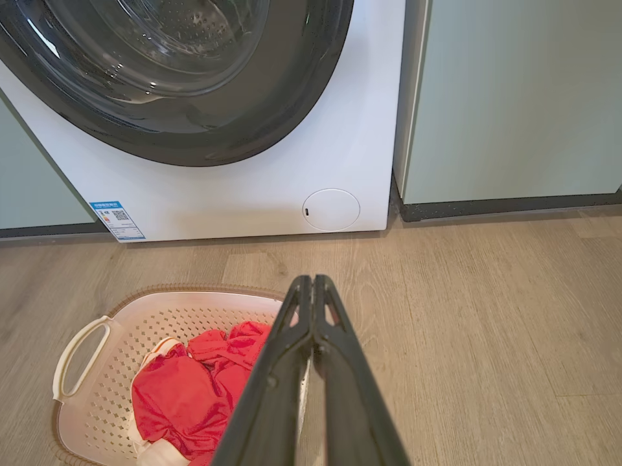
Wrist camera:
Query: What's the camera depth reading for the basket at column 110, row 382? Measure in metres.
Result: 0.424 metres
Query: The spot at column 247, row 81 nearer to the lens than the spot at column 554, row 244? Answer yes or no.
Result: yes
Query: How far back from the lens is the spot at column 194, row 83? Measure in metres.
Result: 0.462 metres
